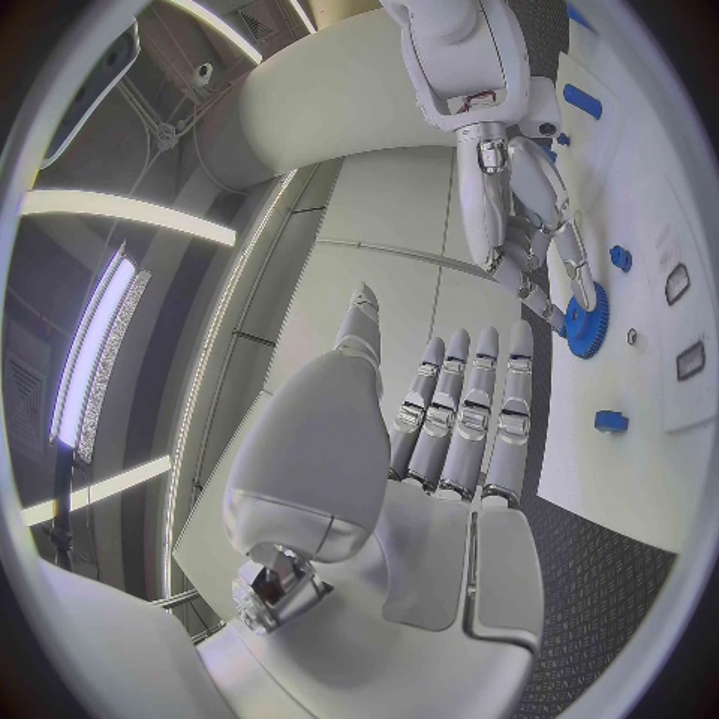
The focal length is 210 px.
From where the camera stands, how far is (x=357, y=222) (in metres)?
1.18

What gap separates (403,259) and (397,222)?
22.5 centimetres

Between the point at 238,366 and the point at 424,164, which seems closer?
the point at 424,164

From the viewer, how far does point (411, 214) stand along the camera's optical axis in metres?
1.08

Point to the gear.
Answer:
(584,316)

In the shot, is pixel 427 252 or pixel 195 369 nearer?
pixel 427 252

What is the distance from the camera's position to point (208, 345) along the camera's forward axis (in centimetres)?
165.0

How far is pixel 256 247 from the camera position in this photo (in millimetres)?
1843

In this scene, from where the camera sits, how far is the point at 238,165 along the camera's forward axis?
50.44 inches

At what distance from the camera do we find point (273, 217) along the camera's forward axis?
1894 millimetres

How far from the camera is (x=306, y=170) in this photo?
201.6 cm

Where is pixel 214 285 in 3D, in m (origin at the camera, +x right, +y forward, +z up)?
(-1.376, 1.545, 0.569)

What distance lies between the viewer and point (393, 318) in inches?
40.08

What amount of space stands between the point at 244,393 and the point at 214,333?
1.852 ft

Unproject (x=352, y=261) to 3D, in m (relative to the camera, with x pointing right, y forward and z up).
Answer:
(-0.063, 1.145, 0.476)

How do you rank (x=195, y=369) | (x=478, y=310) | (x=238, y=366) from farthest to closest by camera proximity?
(x=238, y=366) → (x=195, y=369) → (x=478, y=310)

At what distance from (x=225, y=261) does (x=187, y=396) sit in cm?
106.2

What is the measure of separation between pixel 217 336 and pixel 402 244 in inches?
71.34
